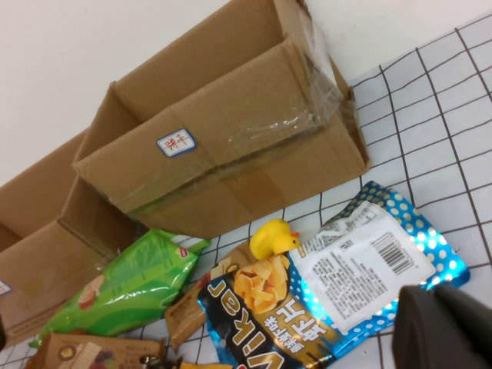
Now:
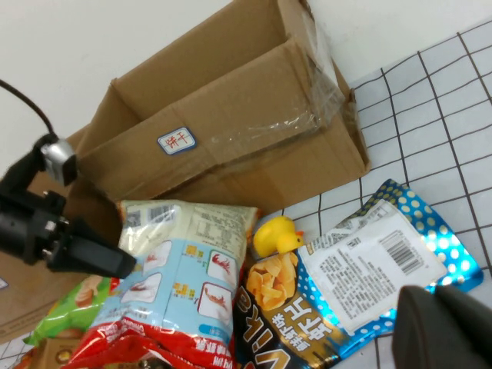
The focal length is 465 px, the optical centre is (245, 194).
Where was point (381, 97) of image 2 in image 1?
[380, 94]
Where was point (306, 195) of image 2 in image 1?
[307, 194]
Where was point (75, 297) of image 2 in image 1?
[78, 300]
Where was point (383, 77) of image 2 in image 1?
[381, 74]
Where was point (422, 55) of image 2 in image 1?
[420, 52]
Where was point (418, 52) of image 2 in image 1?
[416, 49]
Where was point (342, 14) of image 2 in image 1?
[339, 12]
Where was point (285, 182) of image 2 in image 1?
[285, 182]
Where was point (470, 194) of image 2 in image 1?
[470, 190]
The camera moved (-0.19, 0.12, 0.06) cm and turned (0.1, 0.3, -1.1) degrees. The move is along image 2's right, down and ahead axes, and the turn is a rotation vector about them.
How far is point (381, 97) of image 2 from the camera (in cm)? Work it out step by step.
In image 1: (380, 94)
Lens distortion: small
Without the rotation = (380, 94) rotated by (-0.1, -0.3, 1.1) degrees = (379, 98)
Disparity in x = 379 - 381 = -2 px, too small to triangulate
Estimated depth ≈ 59.5 cm
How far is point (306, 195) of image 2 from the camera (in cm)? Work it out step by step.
In image 1: (307, 194)
Lens distortion: small
Without the rotation = (307, 194) rotated by (-0.1, -0.3, 1.1) degrees = (305, 196)
Disparity in x = 305 - 306 = -1 px, too small to triangulate
Estimated depth ≈ 54.1 cm
